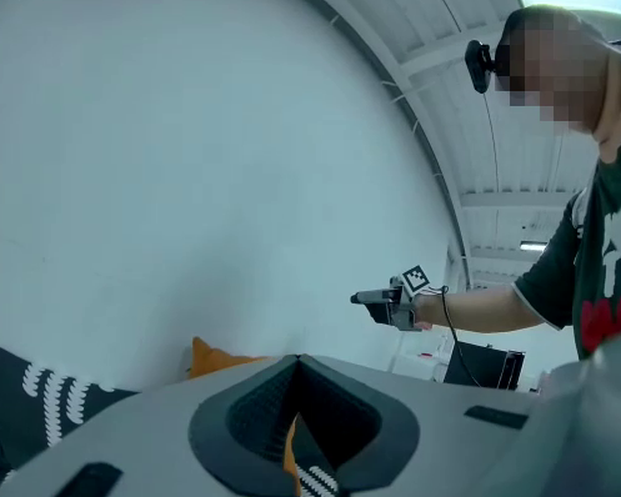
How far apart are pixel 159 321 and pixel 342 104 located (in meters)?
1.146

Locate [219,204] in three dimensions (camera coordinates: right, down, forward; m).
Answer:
(-0.244, -0.123, 0.473)

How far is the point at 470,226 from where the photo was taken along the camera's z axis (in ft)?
8.059

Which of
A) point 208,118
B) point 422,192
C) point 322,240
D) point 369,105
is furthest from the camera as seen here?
point 422,192

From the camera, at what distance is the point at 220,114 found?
45.8 centimetres

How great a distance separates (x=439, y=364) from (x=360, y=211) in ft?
3.538

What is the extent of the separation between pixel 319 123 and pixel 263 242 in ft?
1.850

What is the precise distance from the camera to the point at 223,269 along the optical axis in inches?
18.88

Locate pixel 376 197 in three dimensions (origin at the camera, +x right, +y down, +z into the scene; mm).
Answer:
(357, -275, 986)

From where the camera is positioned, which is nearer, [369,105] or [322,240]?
[322,240]

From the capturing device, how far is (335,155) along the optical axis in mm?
781

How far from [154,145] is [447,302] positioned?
80.2 cm

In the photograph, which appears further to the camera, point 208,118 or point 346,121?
point 346,121

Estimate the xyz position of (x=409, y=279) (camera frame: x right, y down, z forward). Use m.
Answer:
(0.238, 0.071, 0.424)

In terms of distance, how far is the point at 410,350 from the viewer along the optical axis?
1097 millimetres

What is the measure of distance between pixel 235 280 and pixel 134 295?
26.3cm

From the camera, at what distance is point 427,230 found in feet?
5.110

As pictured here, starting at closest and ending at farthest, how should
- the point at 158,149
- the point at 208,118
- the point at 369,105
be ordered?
the point at 158,149
the point at 208,118
the point at 369,105

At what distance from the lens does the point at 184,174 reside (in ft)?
1.337

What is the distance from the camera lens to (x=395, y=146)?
3.838ft

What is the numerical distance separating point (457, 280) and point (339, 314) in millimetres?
3506

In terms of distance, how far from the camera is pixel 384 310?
442 mm

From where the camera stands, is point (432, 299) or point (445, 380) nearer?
point (432, 299)
